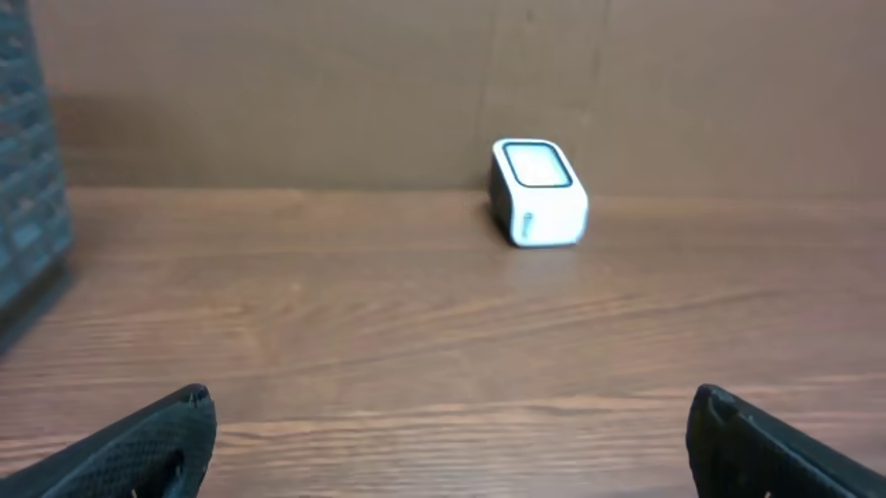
To center on the grey-blue plastic basket at pixel (35, 216), the arm must translate left.
The grey-blue plastic basket at pixel (35, 216) lies at roughly 32 centimeters from the camera.
